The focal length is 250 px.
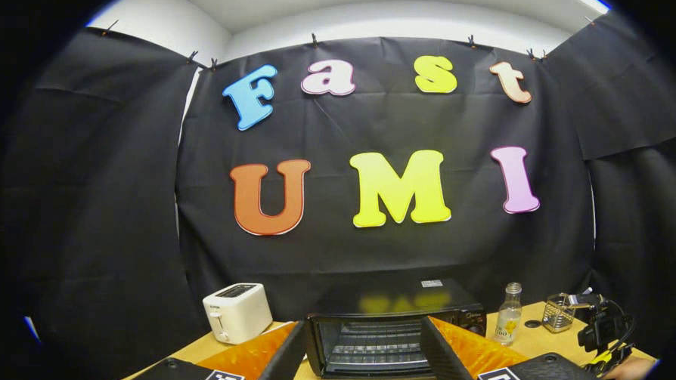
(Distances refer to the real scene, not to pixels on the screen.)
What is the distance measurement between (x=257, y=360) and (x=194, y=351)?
612 millimetres

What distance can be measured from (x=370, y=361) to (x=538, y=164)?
0.898 m

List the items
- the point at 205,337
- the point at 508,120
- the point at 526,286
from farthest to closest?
the point at 508,120, the point at 526,286, the point at 205,337

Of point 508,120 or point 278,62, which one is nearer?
point 508,120

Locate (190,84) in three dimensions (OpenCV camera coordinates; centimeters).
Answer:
(-69.4, -58.3, 86.5)

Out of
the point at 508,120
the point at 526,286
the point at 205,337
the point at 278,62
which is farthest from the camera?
the point at 278,62

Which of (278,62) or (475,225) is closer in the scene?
(475,225)

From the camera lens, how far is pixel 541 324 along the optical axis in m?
0.364

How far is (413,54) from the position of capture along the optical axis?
34.32 inches

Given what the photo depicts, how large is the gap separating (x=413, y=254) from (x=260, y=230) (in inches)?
20.39

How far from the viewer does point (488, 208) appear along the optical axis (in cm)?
67.9

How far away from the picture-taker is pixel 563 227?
0.582 m

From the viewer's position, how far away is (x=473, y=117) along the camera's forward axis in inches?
30.33

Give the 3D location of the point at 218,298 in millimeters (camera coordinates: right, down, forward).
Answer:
(-317, 301, 508)

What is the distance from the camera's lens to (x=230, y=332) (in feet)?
1.538

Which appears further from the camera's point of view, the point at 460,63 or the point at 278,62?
the point at 278,62

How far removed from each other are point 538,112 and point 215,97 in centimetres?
136.9

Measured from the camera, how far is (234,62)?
988 millimetres

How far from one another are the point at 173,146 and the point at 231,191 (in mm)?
347

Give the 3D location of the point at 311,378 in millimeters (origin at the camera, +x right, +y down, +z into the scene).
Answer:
(-71, 430, 349)

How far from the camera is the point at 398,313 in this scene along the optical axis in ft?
1.084

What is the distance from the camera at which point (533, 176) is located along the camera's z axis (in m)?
0.657

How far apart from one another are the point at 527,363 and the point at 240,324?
0.629 m
